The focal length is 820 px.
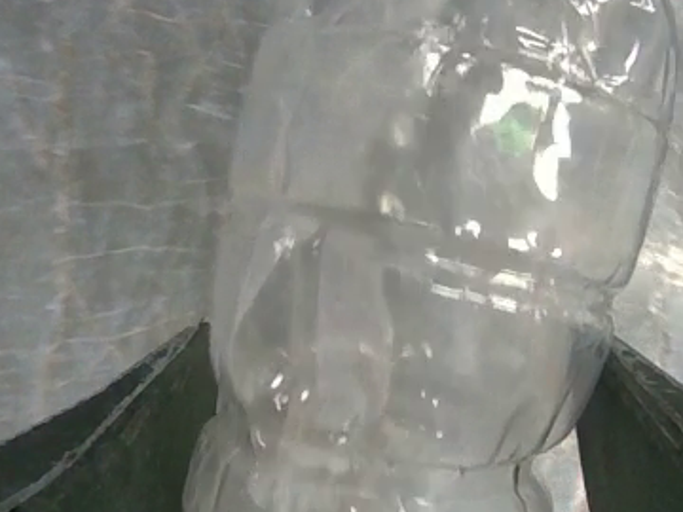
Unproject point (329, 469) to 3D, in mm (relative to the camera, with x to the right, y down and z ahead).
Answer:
(-1, 29, 112)

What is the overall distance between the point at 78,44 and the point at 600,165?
0.190m

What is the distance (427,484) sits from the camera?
11.5 centimetres

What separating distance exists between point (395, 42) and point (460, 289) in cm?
3.4

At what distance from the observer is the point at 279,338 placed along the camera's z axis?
0.110m

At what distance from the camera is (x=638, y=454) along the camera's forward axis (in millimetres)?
91

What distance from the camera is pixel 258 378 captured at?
0.111m

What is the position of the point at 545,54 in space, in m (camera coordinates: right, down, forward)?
(0.028, -0.027, 0.109)

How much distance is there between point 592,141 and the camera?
11.1 centimetres

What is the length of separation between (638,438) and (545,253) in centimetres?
2.9

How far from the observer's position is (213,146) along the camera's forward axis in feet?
0.827

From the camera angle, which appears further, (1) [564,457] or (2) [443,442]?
(1) [564,457]

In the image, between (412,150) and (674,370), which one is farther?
(674,370)

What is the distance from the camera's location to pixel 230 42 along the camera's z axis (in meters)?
0.255

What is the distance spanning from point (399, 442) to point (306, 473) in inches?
0.52

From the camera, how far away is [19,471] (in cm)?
8.8

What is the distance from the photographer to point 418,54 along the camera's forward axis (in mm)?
107

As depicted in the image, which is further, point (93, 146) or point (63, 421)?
point (93, 146)

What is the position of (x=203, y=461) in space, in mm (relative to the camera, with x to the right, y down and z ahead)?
(-19, 29, 119)

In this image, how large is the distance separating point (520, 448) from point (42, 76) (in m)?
0.195

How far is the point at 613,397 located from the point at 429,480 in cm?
2.8
